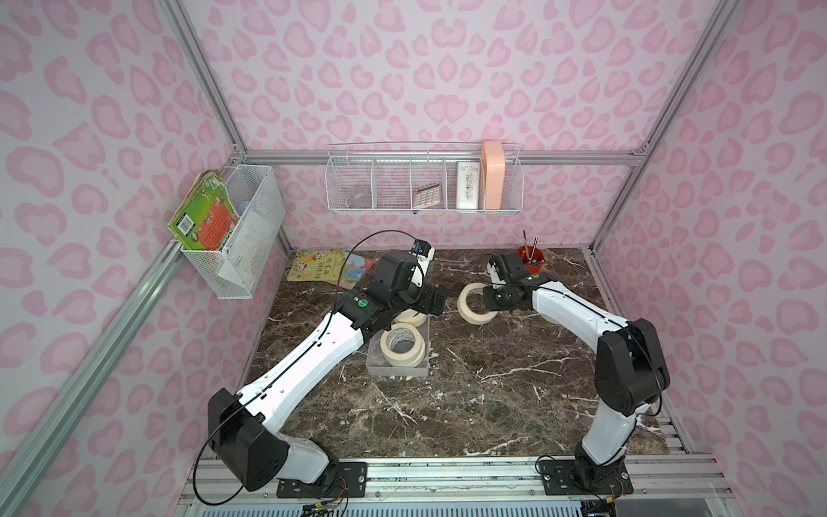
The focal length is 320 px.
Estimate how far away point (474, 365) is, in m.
0.934
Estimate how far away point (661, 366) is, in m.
0.504
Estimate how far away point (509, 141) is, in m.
0.960
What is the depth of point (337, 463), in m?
0.683
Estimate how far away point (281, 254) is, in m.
1.251
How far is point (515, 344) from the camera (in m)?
0.975
